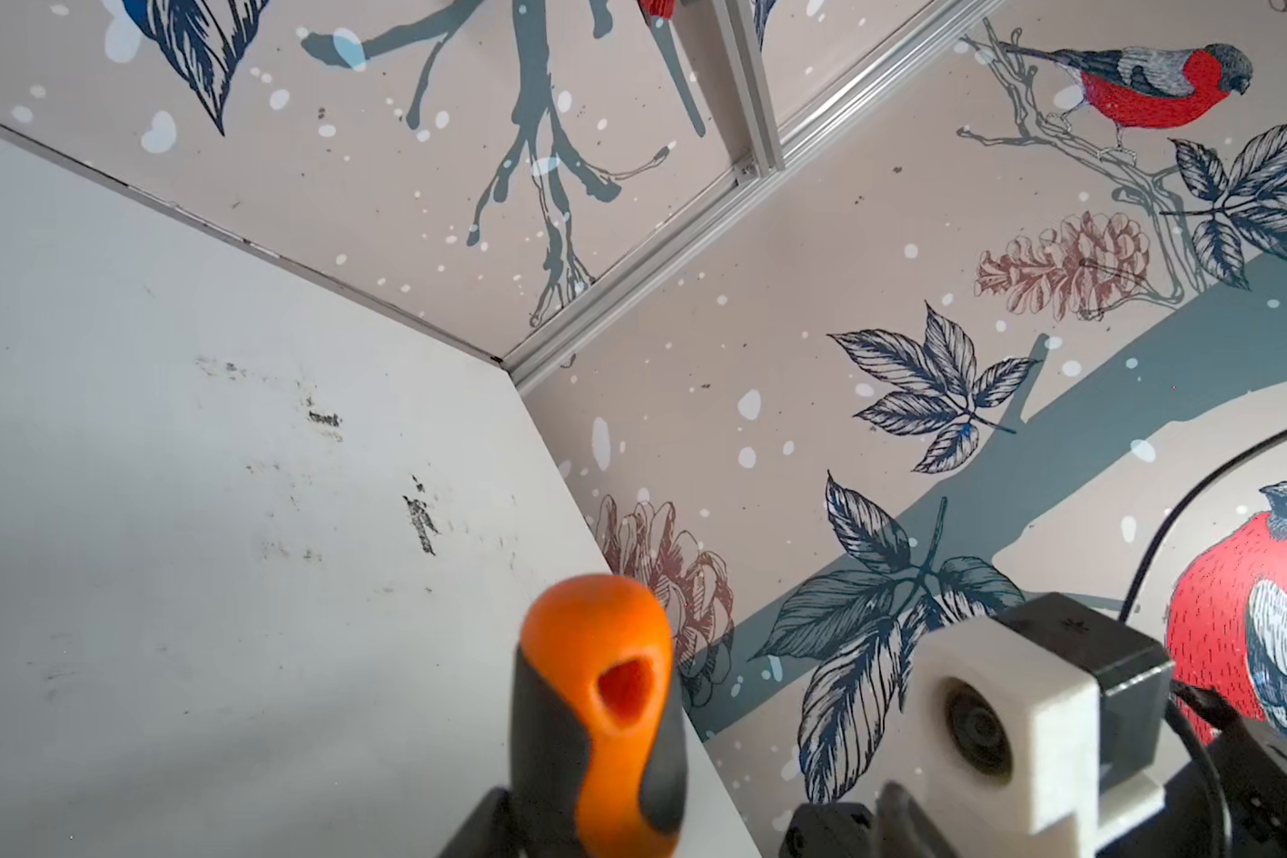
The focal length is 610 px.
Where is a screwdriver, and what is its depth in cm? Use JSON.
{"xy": [597, 736], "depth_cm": 7.5}
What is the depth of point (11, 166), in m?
0.32
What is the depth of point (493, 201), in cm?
61.1
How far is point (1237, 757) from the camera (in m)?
0.17
